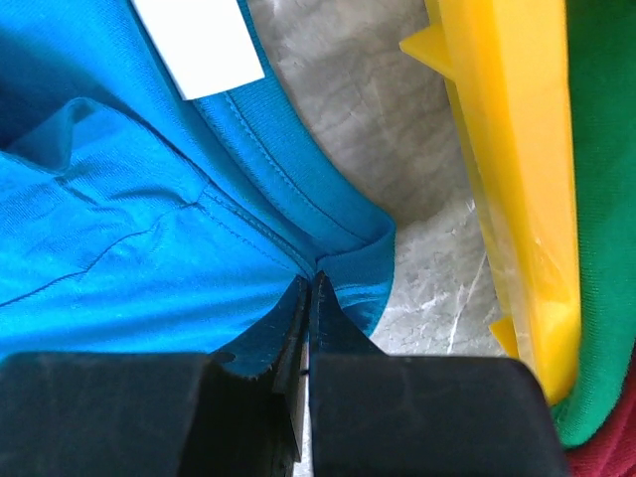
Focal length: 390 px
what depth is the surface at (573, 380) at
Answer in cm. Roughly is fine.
It's 10 cm away.

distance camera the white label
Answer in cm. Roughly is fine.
10 cm from the camera.

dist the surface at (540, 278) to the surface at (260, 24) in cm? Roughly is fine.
Looks like 9 cm.

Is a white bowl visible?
no

